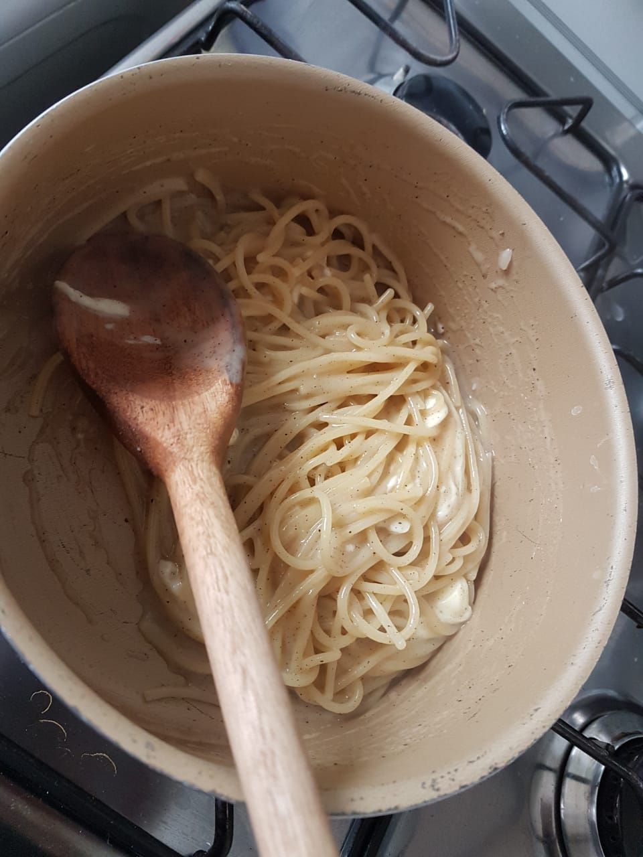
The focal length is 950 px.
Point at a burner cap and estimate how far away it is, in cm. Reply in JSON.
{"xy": [449, 108], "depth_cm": 38.6}
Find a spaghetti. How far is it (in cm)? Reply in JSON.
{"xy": [331, 448], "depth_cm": 33.6}
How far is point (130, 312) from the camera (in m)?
0.308
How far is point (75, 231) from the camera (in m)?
0.312
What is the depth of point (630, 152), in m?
0.414
